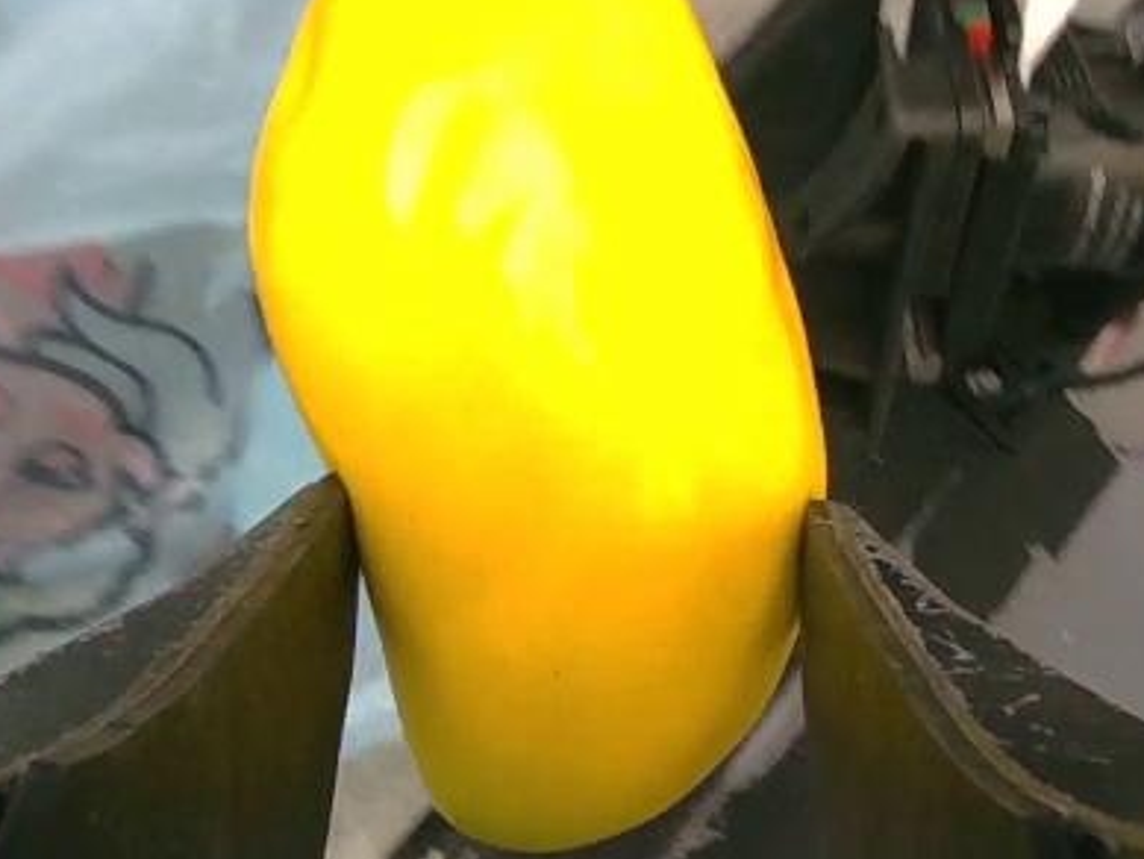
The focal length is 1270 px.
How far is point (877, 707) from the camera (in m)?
0.104
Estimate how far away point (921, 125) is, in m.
0.239
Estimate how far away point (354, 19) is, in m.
0.144
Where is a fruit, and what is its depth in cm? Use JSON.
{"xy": [545, 336], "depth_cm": 13.3}
